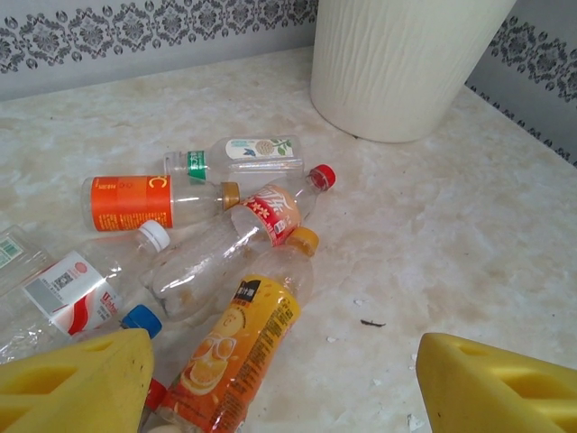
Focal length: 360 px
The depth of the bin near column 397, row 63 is 42 cm.
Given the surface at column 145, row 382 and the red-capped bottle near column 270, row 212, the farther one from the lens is the red-capped bottle near column 270, row 212.
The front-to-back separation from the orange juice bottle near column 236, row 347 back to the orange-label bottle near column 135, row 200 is 8 cm.
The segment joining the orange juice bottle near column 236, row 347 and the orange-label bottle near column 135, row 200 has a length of 18 cm.
